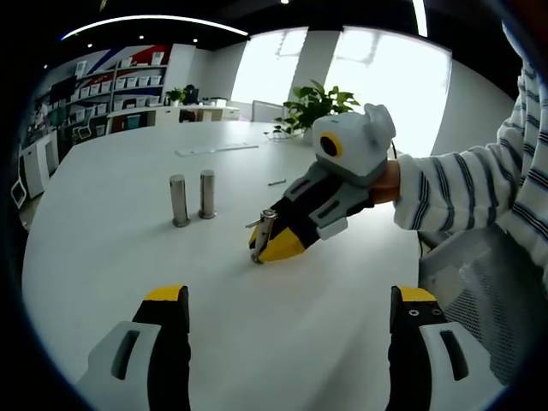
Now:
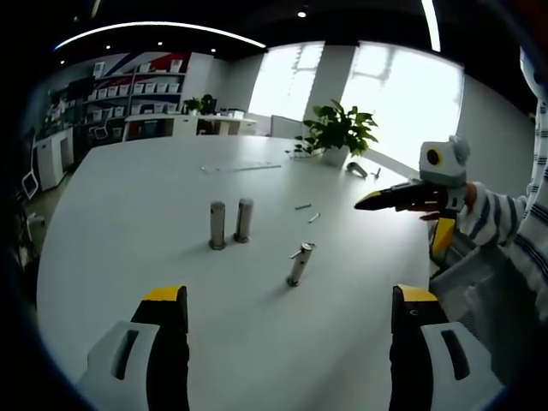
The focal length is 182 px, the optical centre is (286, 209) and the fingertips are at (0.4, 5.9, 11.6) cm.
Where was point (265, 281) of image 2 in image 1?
[227, 256]
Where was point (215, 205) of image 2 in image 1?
[173, 178]
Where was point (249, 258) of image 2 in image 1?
[213, 232]
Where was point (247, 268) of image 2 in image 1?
[209, 244]
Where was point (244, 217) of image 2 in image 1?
[207, 190]
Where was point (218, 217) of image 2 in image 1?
[177, 191]
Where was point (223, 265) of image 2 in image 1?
[186, 242]
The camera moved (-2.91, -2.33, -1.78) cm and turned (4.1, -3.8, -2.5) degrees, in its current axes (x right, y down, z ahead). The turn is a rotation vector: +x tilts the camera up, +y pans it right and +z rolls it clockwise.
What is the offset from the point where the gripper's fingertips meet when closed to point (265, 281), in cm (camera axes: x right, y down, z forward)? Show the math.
In image 1: (227, 256)
Lens distortion: small
Without the rotation = (227, 256) rotated by (-4.1, 3.8, 2.5) degrees = (237, 267)
Parallax in x = 237 - 265 = -28 px
Pixels from centre = 237 - 286 = -49 px
Depth = (focal length × move right - pixels from centre × move ahead) / parallax = (182 × (-2.91) - (-49) × (-1.78)) / (-28) = (-529.62 - 87.22) / (-28) = -616.84 / (-28) = 22.0 cm
Right of the camera ≈ -2.7 cm
Down from the camera ≈ 9.1 cm
Offset = (right, down, depth) - fingertips = (-2.7, 9.1, 22.0) - (0.4, 5.9, 11.6) = (-3.1, 3.2, 10.4) cm
Between the fingers? no
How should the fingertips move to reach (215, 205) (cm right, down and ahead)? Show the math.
In image 1: (173, 178)
Lens distortion: too large to triangulate
Depth ≈ 21.2 cm
Right of the camera ≈ -8.7 cm
Down from the camera ≈ -0.5 cm
Offset = (right, down, depth) - fingertips = (-8.7, -0.5, 21.2) - (0.4, 5.9, 11.6) = (-9.1, -6.4, 9.6) cm
Between the fingers? no
